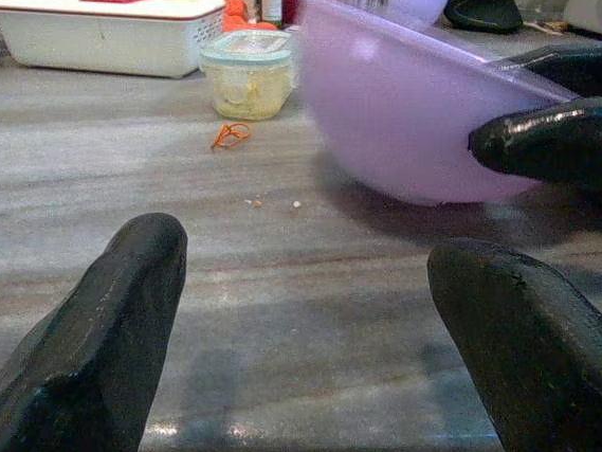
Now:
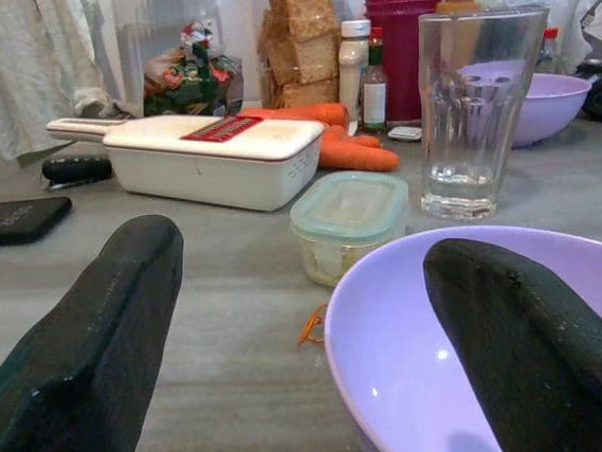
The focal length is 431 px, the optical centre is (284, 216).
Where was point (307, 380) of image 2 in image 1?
[221, 167]
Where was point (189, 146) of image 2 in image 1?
[90, 7]
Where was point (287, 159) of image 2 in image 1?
[192, 19]
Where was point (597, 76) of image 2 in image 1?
out of view
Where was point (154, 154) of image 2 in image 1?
[51, 18]
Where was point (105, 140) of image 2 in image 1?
out of view
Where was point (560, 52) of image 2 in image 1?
out of view
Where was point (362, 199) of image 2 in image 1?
[263, 44]
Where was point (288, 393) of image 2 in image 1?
[206, 174]
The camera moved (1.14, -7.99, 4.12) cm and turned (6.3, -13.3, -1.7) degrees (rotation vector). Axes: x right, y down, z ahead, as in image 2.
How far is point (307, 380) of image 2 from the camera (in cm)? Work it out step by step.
Same point in image 1: (221, 167)
Lens distortion: small
Corrected for the turn = (221, 167) rotated by (-6.3, 13.3, 1.7) degrees = (323, 215)
Disparity in y = 215 - 380 = -165 px
Pixels from centre = 215 - 216 = -1 px
Depth = (focal length × move down - pixels from centre × move ahead) / disparity = (431 × (-7.99) - (-1) × 4.12) / (-165) = (-3443.69 - (-4.12)) / (-165) = -3439.57 / (-165) = 20.8 cm
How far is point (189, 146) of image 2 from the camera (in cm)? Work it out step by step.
Same point in image 1: (90, 7)
Lens distortion: small
Corrected for the turn = (90, 7) rotated by (-6.3, 13.3, 1.7) degrees = (211, 71)
Disparity in y = 71 - 146 = -75 px
Pixels from centre = 71 - 216 = -145 px
Depth = (focal length × move down - pixels from centre × move ahead) / disparity = (431 × (-7.99) - (-145) × 4.12) / (-75) = (-3443.69 - (-597.4)) / (-75) = -2846.29 / (-75) = 38.0 cm
